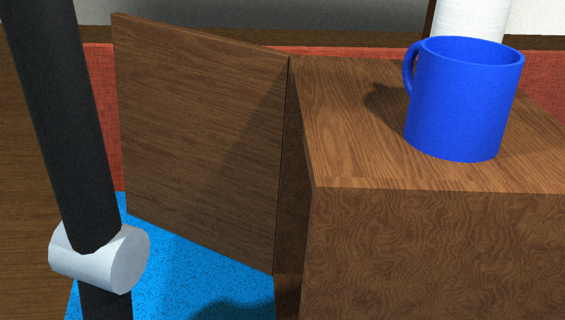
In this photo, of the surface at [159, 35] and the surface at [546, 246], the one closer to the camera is the surface at [546, 246].
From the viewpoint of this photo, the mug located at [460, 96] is 0.391 m away.
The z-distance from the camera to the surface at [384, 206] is 0.378 m.
